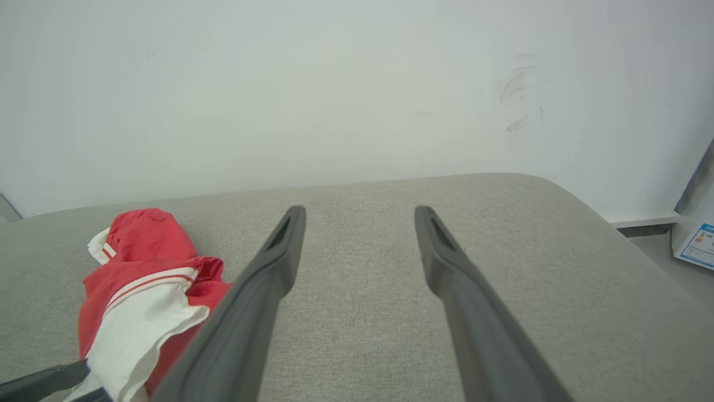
Distance (the surface at 512,84, the surface at 204,18) (centimeters):
62.4
the surface at 126,252 or the surface at 512,84 nearer camera:
surface at 126,252
viewer distance to the surface at 269,257 (centimeters):
7.9
more distant of the surface at 88,192 / the surface at 204,18:
surface at 88,192
distance from the surface at 58,236 to the surface at 88,192 (centimeters):
38.1
estimated depth of the surface at 58,236 (centimeters):
42.5
